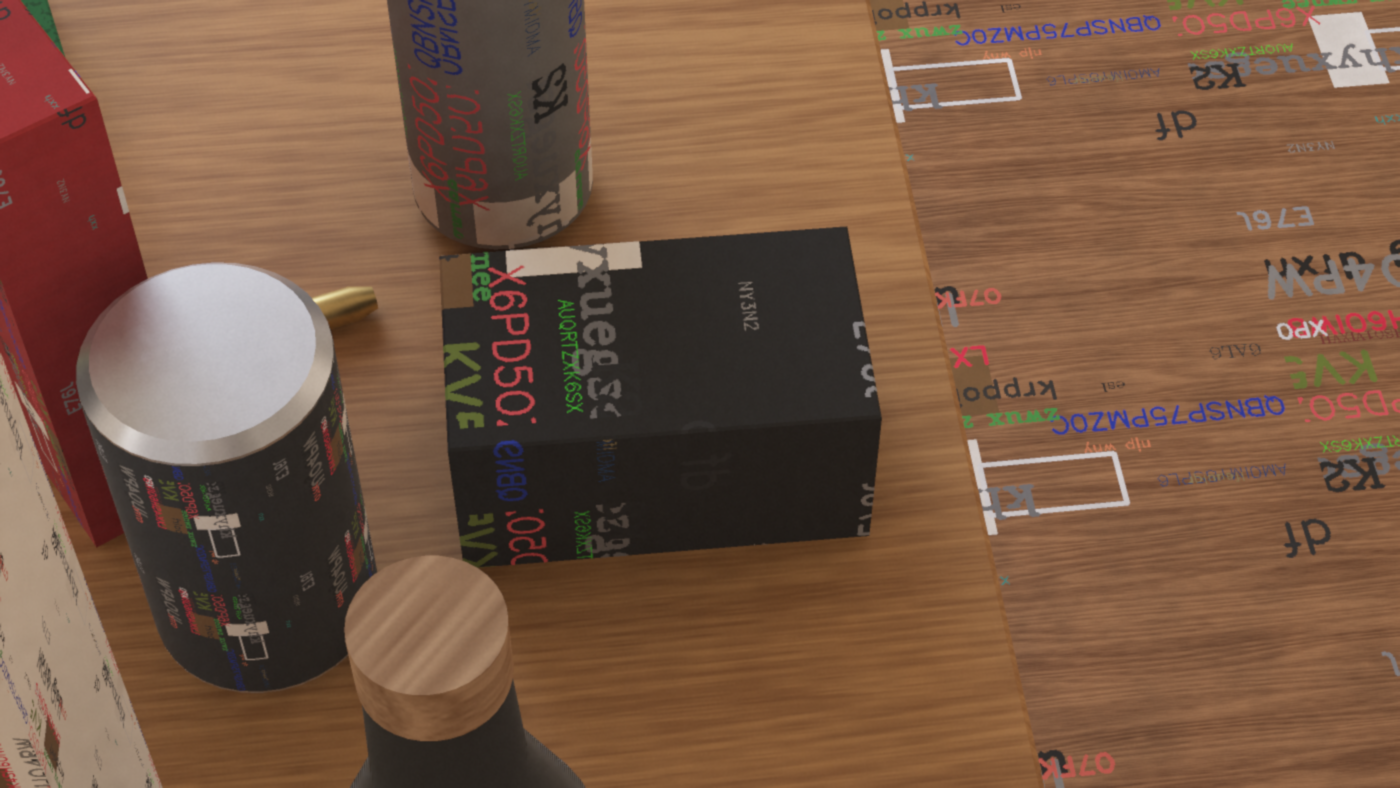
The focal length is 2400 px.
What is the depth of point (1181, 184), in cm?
182.8
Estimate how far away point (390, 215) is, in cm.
80.7
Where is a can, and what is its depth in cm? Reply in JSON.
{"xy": [231, 470], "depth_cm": 60.5}
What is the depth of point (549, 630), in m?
0.709
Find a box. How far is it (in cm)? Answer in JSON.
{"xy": [658, 396], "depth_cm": 68.4}
